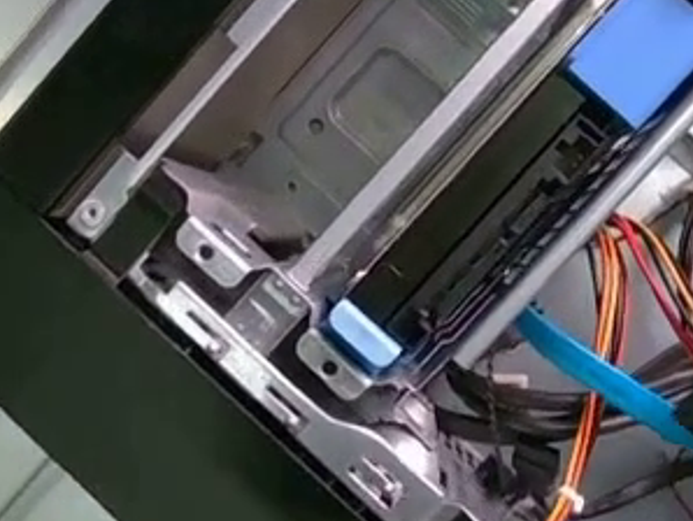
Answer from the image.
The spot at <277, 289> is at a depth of 20.1cm.
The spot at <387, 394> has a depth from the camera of 20.3cm.
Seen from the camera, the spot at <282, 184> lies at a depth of 35.1cm.
